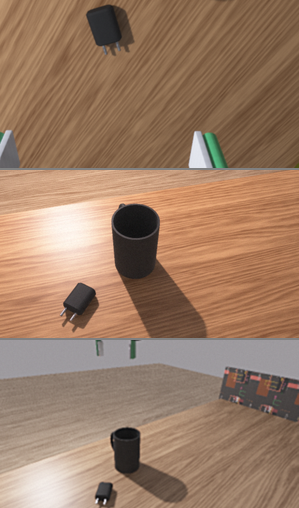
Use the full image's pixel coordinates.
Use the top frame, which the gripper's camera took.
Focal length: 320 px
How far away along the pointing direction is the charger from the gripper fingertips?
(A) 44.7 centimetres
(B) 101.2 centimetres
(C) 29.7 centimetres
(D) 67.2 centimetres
C

